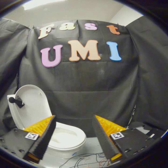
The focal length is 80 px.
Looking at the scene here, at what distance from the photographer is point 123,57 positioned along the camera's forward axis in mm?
782

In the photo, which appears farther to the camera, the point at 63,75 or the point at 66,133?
the point at 63,75

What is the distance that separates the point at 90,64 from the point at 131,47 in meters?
0.681

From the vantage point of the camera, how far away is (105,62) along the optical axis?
79.4 cm

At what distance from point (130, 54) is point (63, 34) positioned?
2.943ft

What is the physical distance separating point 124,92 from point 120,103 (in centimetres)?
14.7

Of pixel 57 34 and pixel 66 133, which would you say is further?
pixel 57 34

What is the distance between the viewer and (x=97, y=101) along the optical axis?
0.826 metres

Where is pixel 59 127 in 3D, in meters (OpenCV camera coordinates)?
(-0.185, 0.397, 0.499)

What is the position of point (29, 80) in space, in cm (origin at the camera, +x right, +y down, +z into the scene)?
(-67.9, -6.4, 78.9)

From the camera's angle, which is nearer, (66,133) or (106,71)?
(66,133)

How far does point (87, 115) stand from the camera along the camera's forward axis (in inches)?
32.44

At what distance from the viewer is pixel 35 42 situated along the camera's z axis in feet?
2.524

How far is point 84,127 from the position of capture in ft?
2.693

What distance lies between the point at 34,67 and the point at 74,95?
63.8 cm

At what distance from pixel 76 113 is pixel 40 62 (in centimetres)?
83.4

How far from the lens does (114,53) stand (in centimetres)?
77.7

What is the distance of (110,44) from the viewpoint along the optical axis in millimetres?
766

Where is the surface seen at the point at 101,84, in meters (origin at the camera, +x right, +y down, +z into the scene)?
(0.189, 0.003, 0.816)

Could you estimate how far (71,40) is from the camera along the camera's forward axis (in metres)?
0.761

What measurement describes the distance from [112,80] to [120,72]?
154mm
